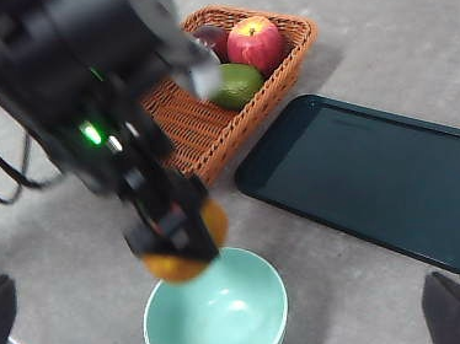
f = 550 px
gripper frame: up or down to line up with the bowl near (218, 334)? Down.
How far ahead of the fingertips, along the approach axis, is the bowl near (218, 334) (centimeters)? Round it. Approx. 29 centimeters.
